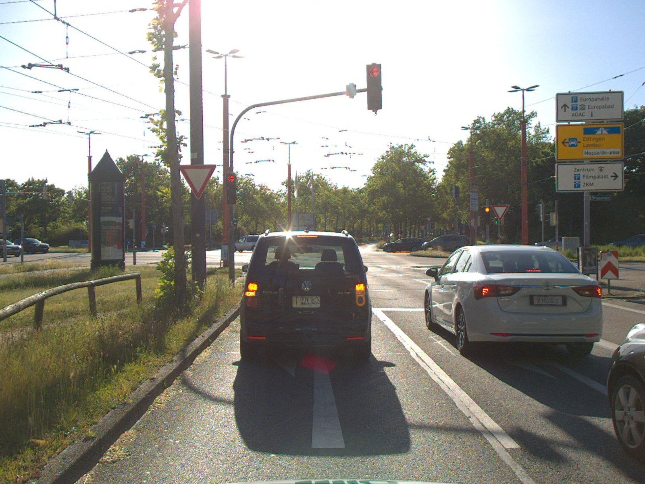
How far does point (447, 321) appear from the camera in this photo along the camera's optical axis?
409 inches

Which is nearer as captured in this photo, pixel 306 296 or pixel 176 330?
pixel 306 296

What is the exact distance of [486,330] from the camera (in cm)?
833

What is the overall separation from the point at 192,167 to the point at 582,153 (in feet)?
47.2

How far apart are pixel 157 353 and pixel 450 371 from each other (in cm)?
348

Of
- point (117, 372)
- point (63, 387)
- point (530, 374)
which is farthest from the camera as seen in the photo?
point (530, 374)

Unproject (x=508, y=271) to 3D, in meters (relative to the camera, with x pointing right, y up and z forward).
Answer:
(2.43, -0.37, 8.58)

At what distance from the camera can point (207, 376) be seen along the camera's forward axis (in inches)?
290

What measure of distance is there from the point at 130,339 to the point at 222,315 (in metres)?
3.52

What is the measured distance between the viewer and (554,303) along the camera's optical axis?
824 cm

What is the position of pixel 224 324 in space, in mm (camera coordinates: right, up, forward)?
(-1643, -1310, 10878)

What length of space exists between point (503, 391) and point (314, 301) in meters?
2.45

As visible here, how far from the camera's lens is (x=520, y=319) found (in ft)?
26.8

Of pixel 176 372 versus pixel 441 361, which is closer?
pixel 176 372

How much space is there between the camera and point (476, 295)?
862cm

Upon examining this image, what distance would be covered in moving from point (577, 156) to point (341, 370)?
693 inches

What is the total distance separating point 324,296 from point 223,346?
215 centimetres

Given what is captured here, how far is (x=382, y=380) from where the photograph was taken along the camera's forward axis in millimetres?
7411

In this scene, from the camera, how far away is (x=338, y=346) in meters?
8.28

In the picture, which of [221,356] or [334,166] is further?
[334,166]

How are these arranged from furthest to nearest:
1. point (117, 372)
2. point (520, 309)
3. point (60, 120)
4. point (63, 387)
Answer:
1. point (60, 120)
2. point (520, 309)
3. point (117, 372)
4. point (63, 387)

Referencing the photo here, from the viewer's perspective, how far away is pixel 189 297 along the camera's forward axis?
40.8 feet

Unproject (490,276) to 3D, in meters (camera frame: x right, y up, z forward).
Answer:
(2.18, -0.43, 8.49)
